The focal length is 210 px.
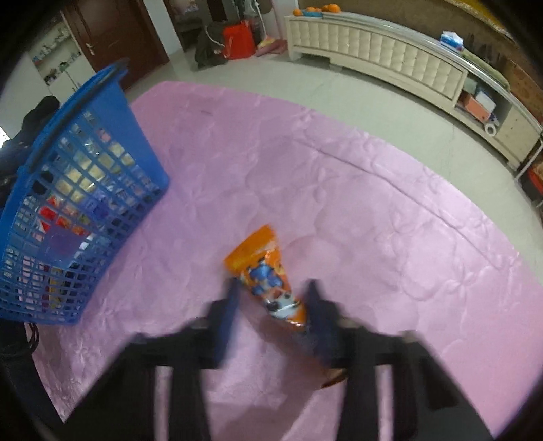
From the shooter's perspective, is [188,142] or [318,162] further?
[188,142]

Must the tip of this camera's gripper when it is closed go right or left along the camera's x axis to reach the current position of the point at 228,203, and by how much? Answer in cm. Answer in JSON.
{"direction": "left", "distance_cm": 3.5}

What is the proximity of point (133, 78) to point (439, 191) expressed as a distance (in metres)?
2.898

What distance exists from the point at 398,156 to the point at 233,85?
1.258 m

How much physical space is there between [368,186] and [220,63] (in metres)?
1.783

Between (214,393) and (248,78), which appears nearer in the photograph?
(214,393)

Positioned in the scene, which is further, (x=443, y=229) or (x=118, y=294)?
(x=118, y=294)

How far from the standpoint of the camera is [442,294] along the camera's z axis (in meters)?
0.106

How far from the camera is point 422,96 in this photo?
0.749 metres

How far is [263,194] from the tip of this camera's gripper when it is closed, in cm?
7.1

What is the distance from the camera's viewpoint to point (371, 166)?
0.154 m

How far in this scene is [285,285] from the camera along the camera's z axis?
0.105m

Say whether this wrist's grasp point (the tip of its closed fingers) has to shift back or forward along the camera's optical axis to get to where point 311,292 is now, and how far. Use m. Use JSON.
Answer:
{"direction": "back", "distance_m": 0.024}

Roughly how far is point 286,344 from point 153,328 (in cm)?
10.1

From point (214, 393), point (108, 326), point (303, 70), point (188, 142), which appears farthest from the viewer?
point (303, 70)

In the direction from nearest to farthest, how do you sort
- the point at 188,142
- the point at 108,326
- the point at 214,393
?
the point at 214,393 → the point at 108,326 → the point at 188,142

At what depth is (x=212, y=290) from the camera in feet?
0.441

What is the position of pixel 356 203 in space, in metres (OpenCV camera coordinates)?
(0.062, -0.021, 0.144)

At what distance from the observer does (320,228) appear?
0.462ft

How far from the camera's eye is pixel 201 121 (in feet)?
0.703

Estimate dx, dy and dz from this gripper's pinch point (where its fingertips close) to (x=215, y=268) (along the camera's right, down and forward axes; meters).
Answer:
(-0.041, -0.011, 0.012)

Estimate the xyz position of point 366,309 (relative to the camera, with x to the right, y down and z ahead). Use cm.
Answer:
(5.9, 4.9, 11.5)

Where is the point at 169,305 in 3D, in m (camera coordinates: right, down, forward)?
(-0.076, 0.055, 0.134)

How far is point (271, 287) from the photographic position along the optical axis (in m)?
0.101

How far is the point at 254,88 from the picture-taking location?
986 mm

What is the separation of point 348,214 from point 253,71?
143.3cm

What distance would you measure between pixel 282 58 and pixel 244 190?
156.5 centimetres
